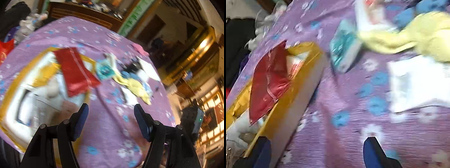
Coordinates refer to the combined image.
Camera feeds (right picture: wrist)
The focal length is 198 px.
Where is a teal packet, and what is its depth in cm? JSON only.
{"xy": [345, 45], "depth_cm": 26.5}
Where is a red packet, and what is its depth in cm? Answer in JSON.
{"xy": [269, 80], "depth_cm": 27.5}
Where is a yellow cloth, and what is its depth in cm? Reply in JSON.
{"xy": [447, 42], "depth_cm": 15.4}
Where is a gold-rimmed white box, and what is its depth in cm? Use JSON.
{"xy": [300, 93], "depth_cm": 27.2}
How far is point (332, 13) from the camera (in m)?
0.389
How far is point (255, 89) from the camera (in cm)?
29.4
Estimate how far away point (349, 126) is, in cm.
21.4
